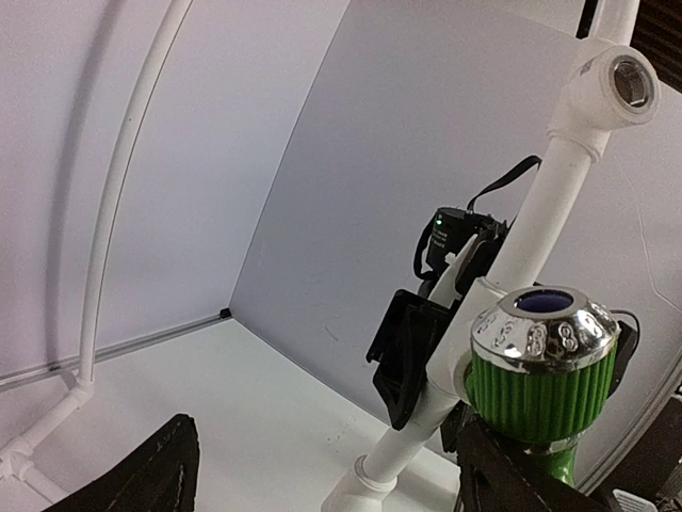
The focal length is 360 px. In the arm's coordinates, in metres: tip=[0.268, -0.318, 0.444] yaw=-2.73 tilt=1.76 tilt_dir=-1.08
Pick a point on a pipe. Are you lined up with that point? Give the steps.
Pipe: pixel (139, 100)
Spot straight below the gripper: below the image
Gap right in the image ≈ -0.261 m
Gap up in the image ≈ 0.299 m
Image right, in the arm's axes = (cos(yaw), sin(yaw)) = (cos(-2.73), sin(-2.73)) = (-0.916, -0.400)
Image up, in the arm's axes = (-sin(yaw), cos(yaw)) = (0.400, -0.916)
Move = gap right × image right + gap up × image up = -0.261 × (-0.916, -0.400) + 0.299 × (0.400, -0.916) = (0.359, -0.169) m
Goal = tip + move = (0.268, -0.318) + (0.359, -0.169) = (0.627, -0.487) m
Distance to move = √(0.359² + (-0.169)²) = 0.397 m
Lined up (within 0.02 m)? 0.397 ≥ 0.02, so no
